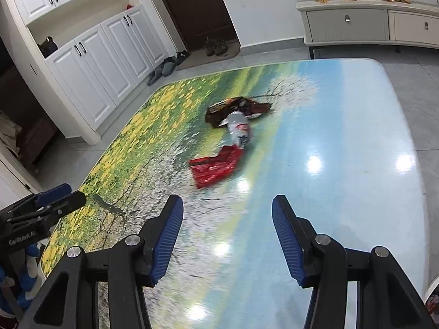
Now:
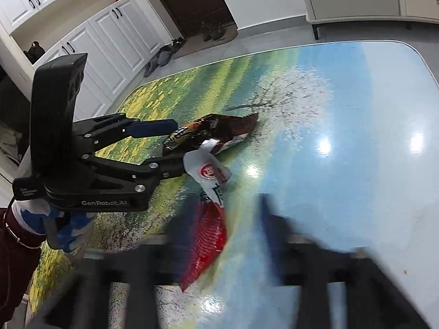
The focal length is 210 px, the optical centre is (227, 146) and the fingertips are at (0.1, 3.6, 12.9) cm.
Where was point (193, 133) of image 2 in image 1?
[228, 105]
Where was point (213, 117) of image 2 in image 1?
[242, 99]
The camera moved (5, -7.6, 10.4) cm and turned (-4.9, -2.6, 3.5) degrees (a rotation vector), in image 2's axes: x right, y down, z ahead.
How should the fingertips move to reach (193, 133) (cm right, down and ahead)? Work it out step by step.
Same point in image 1: (228, 105)
Lens distortion: small
Corrected for the turn = (228, 105) rotated by (4.9, 2.6, -3.5) degrees = (235, 86)
Disparity in y = 86 - 133 = -47 px
Pixels from centre = 86 - 146 = -60 px
Depth = (focal length * move down - pixels from centre * move ahead) / disparity = (210 * (-7.6) - (-60) * 10.4) / (-47) = (-1596 - (-624)) / (-47) = -972 / (-47) = 20.7 cm
Right of the camera: about -3.5 cm
Down from the camera: about -1.4 cm
Offset = (right, down, depth) - fingertips = (-3.5, -1.4, 20.7) - (0.1, 3.6, 12.9) = (-3.6, -5.0, 7.8) cm
Between the fingers? no
